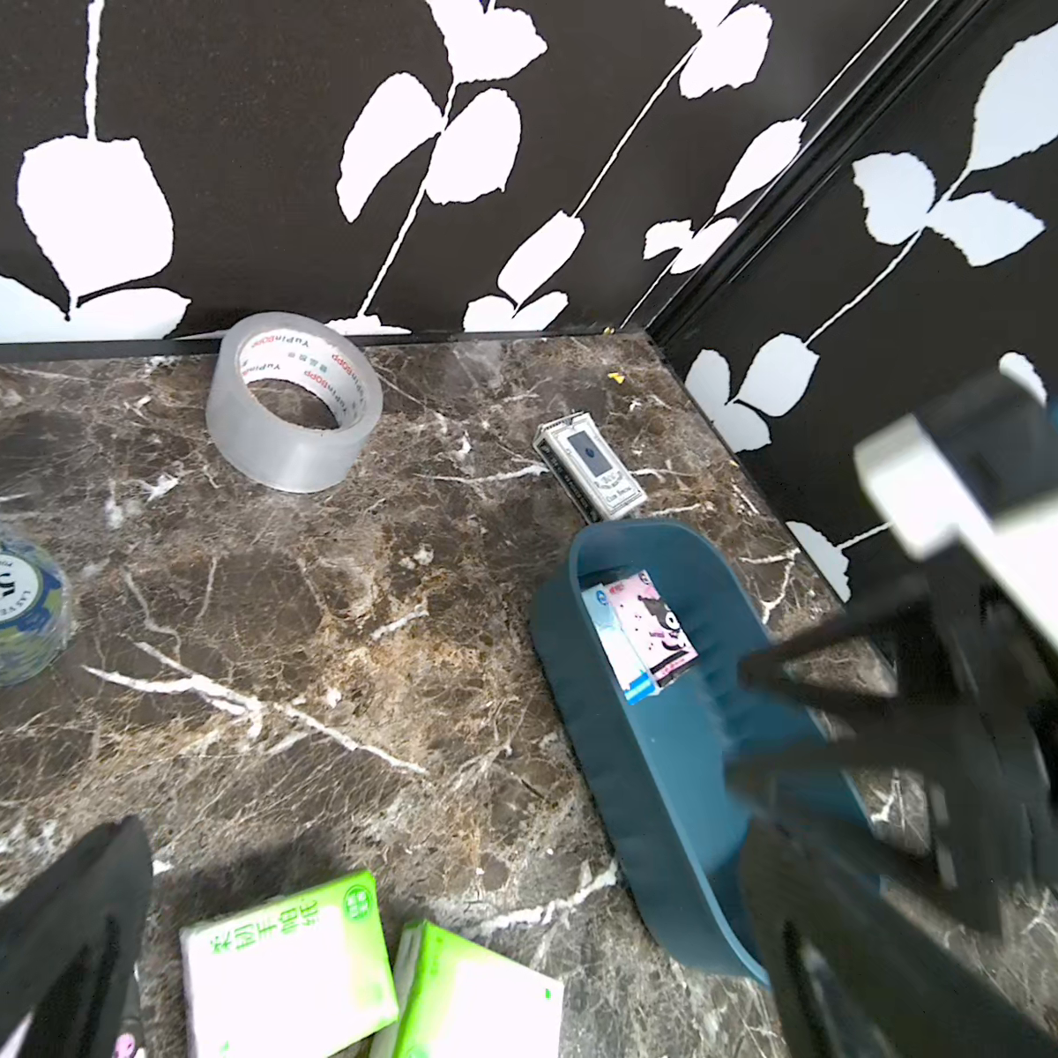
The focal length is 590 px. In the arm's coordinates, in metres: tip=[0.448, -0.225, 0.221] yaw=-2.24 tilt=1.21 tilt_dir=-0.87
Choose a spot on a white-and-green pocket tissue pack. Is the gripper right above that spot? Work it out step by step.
White-and-green pocket tissue pack: at (286, 967)
Going straight down, the gripper lands at: (235, 955)
Gap right in the image ≈ 0.020 m
Gap up in the image ≈ -0.002 m
Image right, in the arm's axes = (cos(yaw), sin(yaw)) = (cos(-2.24), sin(-2.24)) = (-0.620, -0.784)
Image up, in the arm's axes = (-sin(yaw), cos(yaw)) = (0.784, -0.620)
Move = gap right × image right + gap up × image up = 0.020 × (-0.620, -0.784) + (-0.002) × (0.784, -0.620) = (-0.014, -0.014) m
Target = tip + move = (0.448, -0.225) + (-0.014, -0.014) = (0.434, -0.239) m
Distance to move = √((-0.014)² + (-0.014)²) = 0.01980 m
Lined up (within 0.02 m)? 0.01980 < 0.02, so yes
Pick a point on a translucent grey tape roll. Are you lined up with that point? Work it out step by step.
Translucent grey tape roll: at (292, 457)
Going straight down, the gripper lands at: (235, 955)
Gap right in the image ≈ -0.020 m (measured in the arm's xy plane; from this camera angle, the point appears right of the landing spot)
Gap up in the image ≈ 0.222 m
Image right, in the arm's axes = (cos(yaw), sin(yaw)) = (cos(-2.24), sin(-2.24)) = (-0.620, -0.784)
Image up, in the arm's axes = (-sin(yaw), cos(yaw)) = (0.784, -0.620)
Move = gap right × image right + gap up × image up = -0.020 × (-0.620, -0.784) + 0.222 × (0.784, -0.620) = (0.186, -0.122) m
Target = tip + move = (0.448, -0.225) + (0.186, -0.122) = (0.634, -0.347) m
Distance to move = √(0.186² + (-0.122)²) = 0.222 m
Lined up (within 0.02 m)? 0.222 ≥ 0.02, so no
